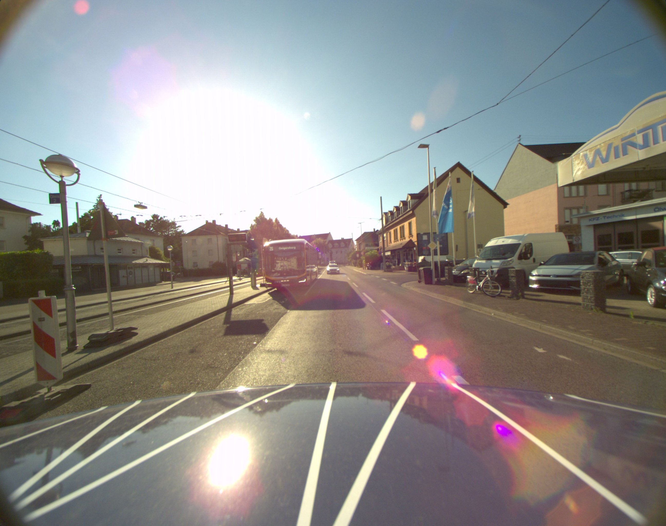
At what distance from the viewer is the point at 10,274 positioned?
1856 centimetres

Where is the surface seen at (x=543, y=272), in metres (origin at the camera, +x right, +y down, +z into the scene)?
(7.94, 0.26, 8.89)

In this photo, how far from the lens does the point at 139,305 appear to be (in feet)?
37.6

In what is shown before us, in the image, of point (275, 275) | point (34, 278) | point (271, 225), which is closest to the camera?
point (275, 275)

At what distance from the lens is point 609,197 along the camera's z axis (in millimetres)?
29128

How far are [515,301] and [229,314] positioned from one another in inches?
402

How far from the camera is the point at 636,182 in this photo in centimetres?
736

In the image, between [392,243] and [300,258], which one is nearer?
[300,258]

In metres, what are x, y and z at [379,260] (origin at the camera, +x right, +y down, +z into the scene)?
(8.14, -1.02, 42.63)

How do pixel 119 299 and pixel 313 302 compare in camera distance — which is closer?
pixel 313 302

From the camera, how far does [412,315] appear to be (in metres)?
7.28

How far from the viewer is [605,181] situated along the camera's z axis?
7.37 metres

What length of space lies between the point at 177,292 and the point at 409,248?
26315 mm

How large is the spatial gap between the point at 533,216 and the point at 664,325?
3539 centimetres

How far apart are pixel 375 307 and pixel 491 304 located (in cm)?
393

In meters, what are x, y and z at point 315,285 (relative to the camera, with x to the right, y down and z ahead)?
(-1.45, 1.51, 17.79)

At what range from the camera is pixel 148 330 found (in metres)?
6.34

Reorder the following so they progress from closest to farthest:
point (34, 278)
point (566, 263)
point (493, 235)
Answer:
point (566, 263)
point (34, 278)
point (493, 235)

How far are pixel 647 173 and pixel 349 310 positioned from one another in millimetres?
9764

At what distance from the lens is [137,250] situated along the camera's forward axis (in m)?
30.0

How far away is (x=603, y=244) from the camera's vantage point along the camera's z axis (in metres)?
16.8

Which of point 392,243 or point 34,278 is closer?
point 34,278

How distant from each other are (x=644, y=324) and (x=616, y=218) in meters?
15.2
